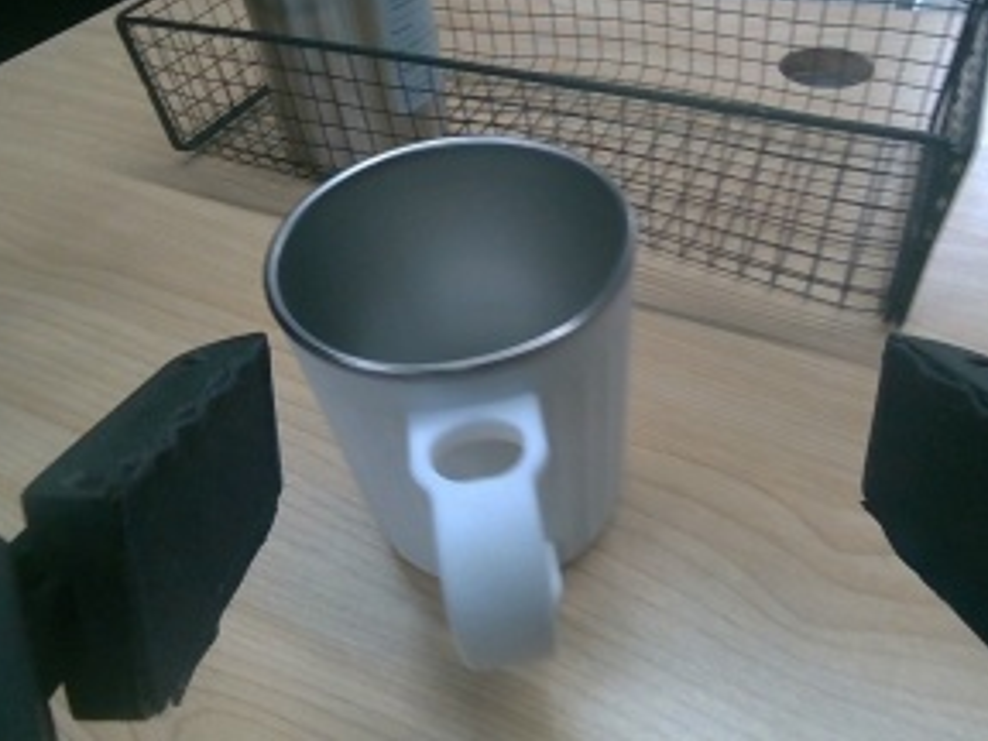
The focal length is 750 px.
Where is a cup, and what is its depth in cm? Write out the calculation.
Pixel: (451, 265)
Opposite edges: (398, 152), (591, 543)
Size in the image = √((591 - 398)² + (543 - 152)²) = 436 px
Actual size ≈ 12.2 cm
Depth = focal length · actual size / size in the image = 750 · 12.2 / 436 = 21.0 cm
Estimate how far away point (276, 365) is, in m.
0.294
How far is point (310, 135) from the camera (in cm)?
36.7
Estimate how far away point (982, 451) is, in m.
0.072
